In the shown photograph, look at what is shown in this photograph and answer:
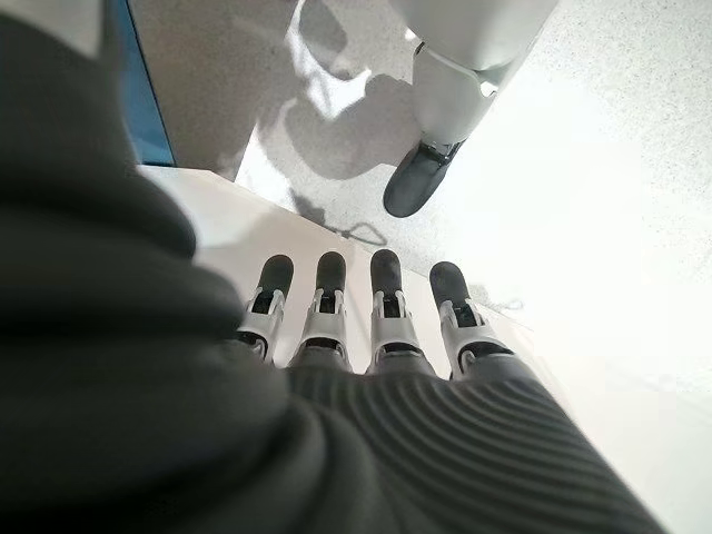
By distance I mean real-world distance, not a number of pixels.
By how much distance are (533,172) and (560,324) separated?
0.742 ft

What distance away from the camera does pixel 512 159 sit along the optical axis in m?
0.493

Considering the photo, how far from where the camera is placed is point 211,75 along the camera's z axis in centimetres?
59.0

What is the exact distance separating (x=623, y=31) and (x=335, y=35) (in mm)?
368

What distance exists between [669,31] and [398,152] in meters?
0.340

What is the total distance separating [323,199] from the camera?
590 millimetres

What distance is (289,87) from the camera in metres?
0.568

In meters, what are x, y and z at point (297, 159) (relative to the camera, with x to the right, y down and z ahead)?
(-0.059, -0.146, 0.589)

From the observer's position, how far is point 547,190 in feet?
1.618

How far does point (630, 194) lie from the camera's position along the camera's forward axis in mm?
474

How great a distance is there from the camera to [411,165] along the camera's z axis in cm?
50.4

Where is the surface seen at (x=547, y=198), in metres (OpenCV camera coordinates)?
(0.299, -0.066, 0.495)

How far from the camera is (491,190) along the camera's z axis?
510 mm

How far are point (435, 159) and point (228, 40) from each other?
384 mm

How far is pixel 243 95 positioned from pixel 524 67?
1.362 feet

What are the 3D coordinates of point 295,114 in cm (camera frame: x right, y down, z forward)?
(-6.1, -21.6, 57.4)

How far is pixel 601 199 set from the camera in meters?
0.483

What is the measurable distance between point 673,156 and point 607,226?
4.28 inches
